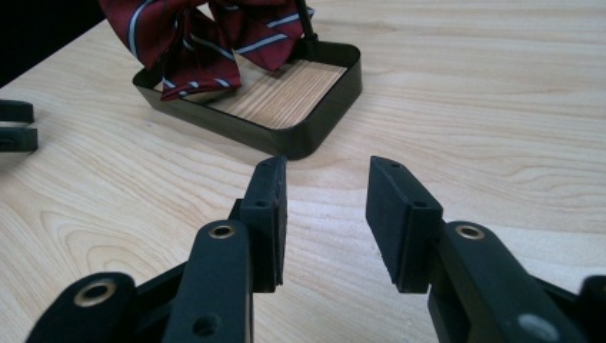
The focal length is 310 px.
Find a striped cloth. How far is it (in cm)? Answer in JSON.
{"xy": [186, 43], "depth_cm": 24.0}
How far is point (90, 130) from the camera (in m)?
0.30
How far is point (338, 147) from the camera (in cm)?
21.0
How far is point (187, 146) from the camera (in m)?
0.25
